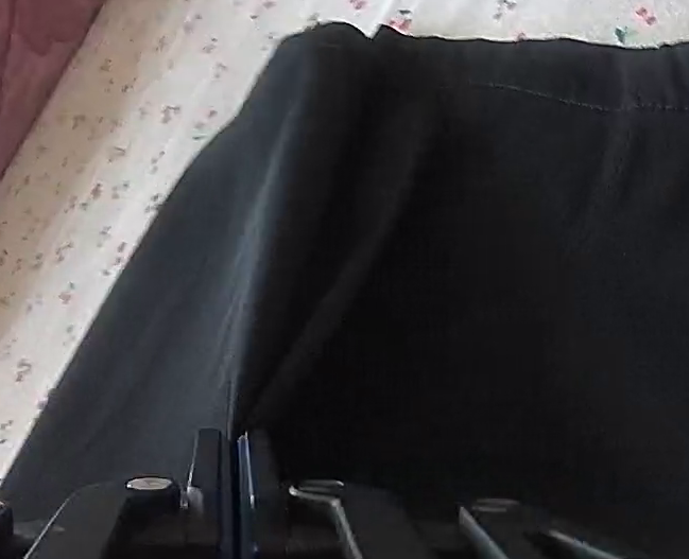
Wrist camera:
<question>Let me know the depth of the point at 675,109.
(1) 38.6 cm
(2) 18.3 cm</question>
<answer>2</answer>
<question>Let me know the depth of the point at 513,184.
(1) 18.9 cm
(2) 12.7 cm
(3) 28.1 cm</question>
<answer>1</answer>
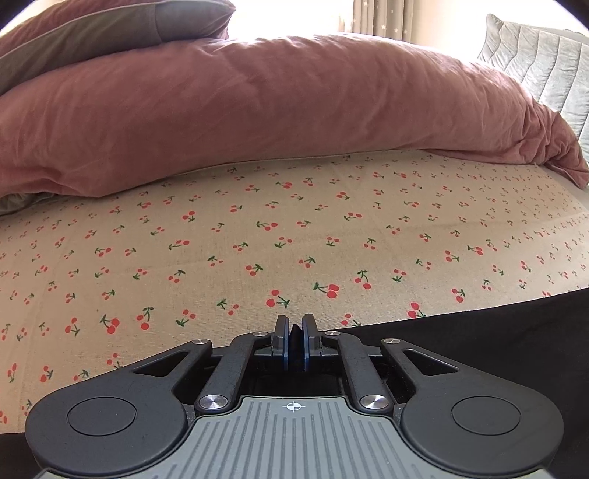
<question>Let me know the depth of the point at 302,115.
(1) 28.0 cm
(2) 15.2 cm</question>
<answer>1</answer>
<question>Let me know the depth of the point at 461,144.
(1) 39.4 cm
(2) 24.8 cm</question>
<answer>1</answer>
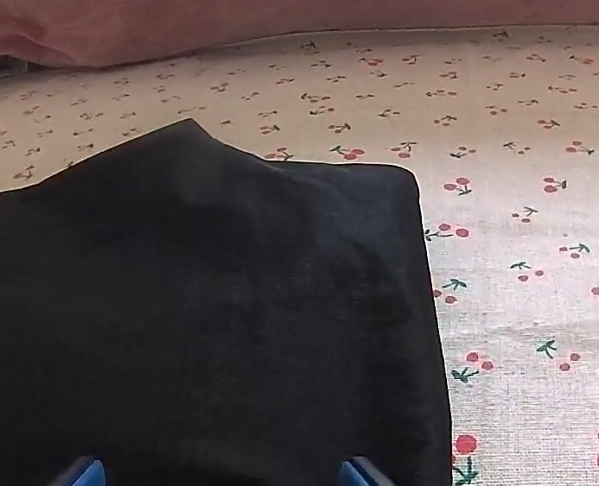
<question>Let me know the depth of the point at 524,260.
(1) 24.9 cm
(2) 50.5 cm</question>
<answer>1</answer>
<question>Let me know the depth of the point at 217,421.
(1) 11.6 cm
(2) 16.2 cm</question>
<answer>2</answer>
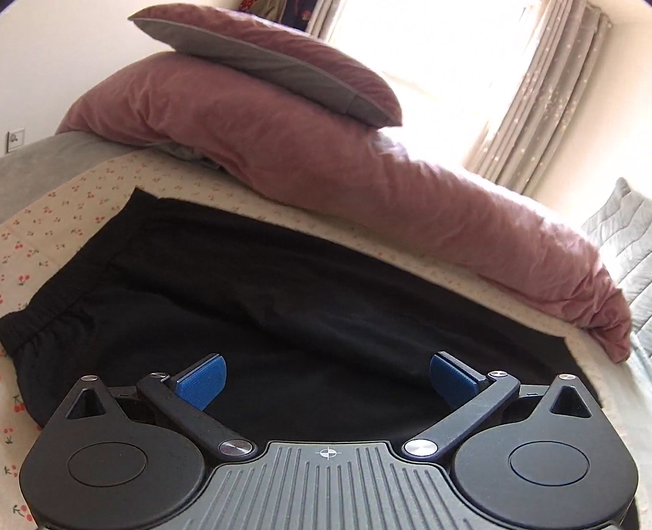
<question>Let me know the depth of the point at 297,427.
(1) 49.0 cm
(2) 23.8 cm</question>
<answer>2</answer>
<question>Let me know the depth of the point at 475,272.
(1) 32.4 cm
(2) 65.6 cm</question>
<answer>2</answer>
